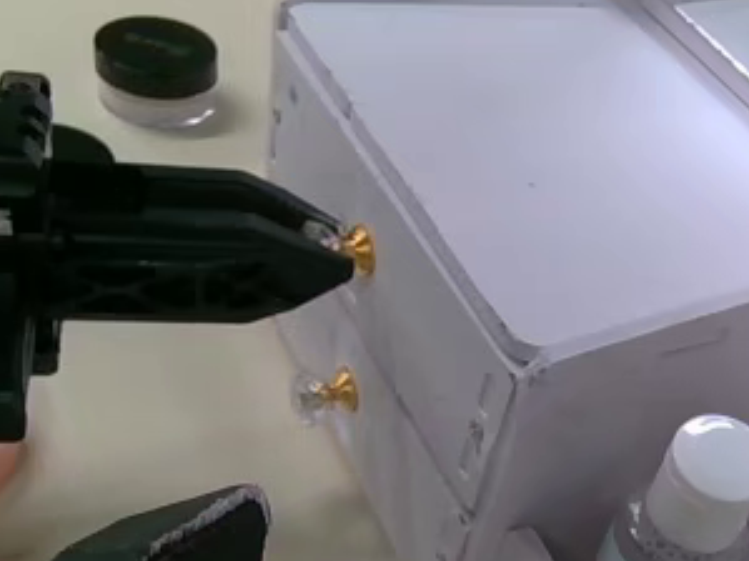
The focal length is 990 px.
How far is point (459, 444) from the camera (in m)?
0.243
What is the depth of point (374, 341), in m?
0.278
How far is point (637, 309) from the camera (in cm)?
22.7
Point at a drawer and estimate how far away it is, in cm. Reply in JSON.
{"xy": [434, 351], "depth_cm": 24.4}
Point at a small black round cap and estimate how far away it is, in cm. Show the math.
Location: (146, 56)
Edges: (96, 57), (216, 57)
Size in pixels = 216 - 96 = 120 px
Physical size ≈ 5.1 cm
Distance = focal length * physical size / size in pixels = 990 * 5.1 / 120 = 42.1 cm
